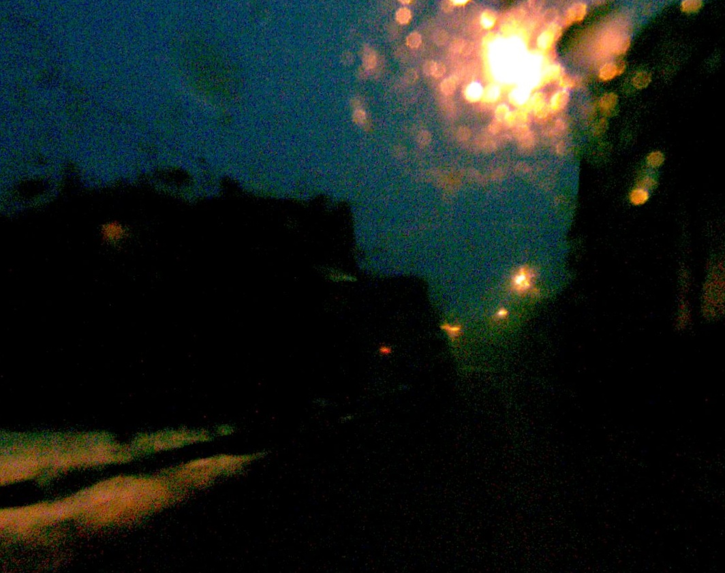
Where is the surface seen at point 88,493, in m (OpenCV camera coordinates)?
(-3.36, 2.50, 6.95)

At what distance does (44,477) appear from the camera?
7479 mm

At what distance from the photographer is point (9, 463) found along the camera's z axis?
802cm

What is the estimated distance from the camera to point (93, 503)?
19.9 feet

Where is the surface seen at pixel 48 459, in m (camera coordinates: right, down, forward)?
(-4.84, 2.64, 8.79)

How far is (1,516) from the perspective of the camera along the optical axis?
589 centimetres

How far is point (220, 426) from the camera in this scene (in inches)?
571

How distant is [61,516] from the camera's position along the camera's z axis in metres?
5.71

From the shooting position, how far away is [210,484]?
26.7ft

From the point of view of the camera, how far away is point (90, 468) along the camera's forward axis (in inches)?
332

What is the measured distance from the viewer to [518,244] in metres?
1.69
